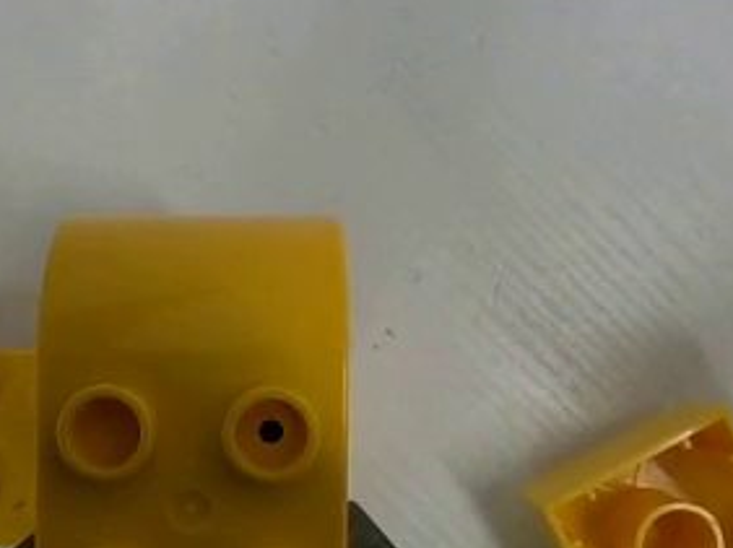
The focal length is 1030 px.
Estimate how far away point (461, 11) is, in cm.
17.3
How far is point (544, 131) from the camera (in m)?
0.172
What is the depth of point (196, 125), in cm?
17.7
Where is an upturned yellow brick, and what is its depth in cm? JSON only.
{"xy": [679, 541], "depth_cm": 15.5}
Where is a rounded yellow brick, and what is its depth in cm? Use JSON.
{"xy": [191, 416], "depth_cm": 10.8}
